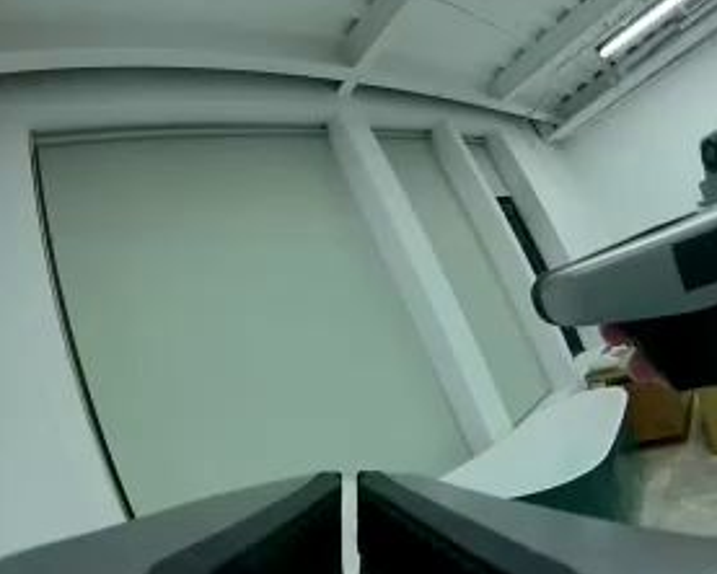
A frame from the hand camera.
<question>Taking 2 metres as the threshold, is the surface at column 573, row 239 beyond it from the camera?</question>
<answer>yes</answer>
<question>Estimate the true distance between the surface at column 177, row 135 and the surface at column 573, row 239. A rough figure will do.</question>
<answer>Estimated: 3.4 metres.</answer>
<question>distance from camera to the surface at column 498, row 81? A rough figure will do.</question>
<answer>Close to 3.2 metres.</answer>
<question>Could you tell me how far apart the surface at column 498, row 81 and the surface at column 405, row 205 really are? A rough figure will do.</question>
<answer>The distance is about 2.0 metres.</answer>
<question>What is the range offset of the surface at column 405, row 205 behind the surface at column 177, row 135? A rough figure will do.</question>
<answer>0.5 metres behind.</answer>
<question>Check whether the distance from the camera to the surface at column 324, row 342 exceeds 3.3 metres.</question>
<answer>no</answer>
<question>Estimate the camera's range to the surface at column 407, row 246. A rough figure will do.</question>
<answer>The camera is 2.1 metres from the surface at column 407, row 246.</answer>
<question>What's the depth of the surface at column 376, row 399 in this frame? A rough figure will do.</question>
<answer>1.8 metres or so.</answer>
